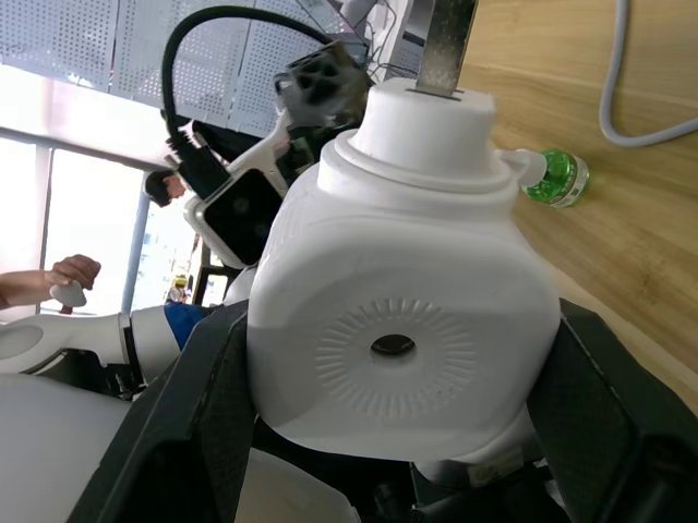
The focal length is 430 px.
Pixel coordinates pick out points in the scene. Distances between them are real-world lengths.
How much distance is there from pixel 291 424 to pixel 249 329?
0.03m

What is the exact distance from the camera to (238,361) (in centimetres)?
7.8

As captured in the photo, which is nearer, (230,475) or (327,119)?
(230,475)

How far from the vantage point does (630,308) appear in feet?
0.99

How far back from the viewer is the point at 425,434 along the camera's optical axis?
0.09 meters

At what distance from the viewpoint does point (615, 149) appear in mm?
328

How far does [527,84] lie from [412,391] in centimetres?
43.5

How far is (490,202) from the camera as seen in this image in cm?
7.3

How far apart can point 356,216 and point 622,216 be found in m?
0.32

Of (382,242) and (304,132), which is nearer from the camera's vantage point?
(382,242)

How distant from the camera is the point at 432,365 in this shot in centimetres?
8.1

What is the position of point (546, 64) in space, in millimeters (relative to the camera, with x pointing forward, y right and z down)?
(406, 191, -188)

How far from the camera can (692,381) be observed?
260mm

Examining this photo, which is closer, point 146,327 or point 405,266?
point 405,266

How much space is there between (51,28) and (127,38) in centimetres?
18.0

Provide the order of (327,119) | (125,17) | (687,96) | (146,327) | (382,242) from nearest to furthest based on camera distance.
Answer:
(382,242) → (327,119) → (687,96) → (146,327) → (125,17)

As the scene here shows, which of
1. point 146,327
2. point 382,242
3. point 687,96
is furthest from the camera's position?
point 146,327

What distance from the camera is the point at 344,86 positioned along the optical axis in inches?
7.81

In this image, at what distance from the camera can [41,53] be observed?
3.752 feet

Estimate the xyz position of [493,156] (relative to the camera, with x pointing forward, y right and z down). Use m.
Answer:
(0.076, 0.026, -0.018)

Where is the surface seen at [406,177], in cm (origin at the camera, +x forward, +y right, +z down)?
(7.0, 0.9, -1.3)

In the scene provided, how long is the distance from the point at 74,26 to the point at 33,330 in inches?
44.88

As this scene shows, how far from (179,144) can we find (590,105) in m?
0.33
